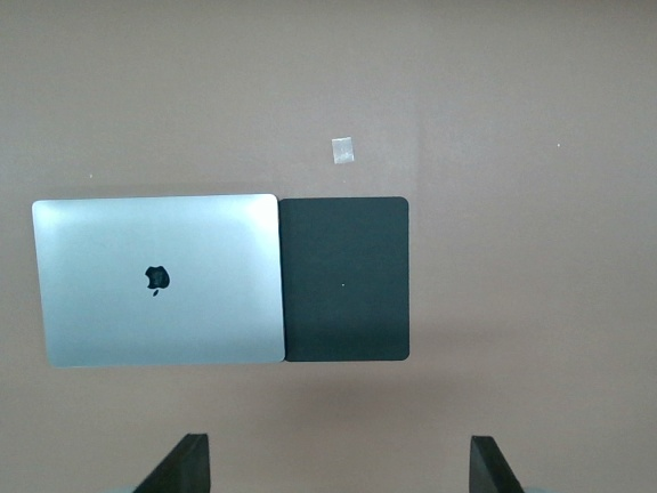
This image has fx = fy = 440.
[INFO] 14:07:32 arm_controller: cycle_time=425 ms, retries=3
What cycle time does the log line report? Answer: 425 ms
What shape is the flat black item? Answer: Rectangle with rounded corners
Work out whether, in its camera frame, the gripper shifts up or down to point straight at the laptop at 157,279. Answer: up
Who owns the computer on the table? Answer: Can't tell from the photo
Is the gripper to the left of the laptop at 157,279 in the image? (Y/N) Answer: N
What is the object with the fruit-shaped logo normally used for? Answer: Computing, such as typing and browsing
